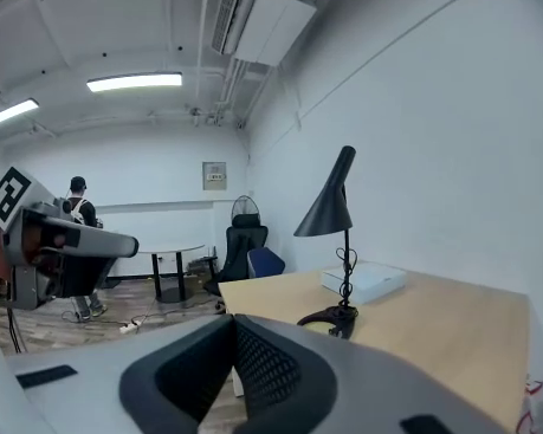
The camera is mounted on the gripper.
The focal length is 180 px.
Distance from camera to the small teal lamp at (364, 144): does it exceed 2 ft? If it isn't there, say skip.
skip

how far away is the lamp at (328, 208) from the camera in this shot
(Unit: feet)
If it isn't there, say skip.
About 1.4 ft.

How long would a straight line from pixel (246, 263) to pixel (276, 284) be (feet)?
It comes to 3.0 ft.

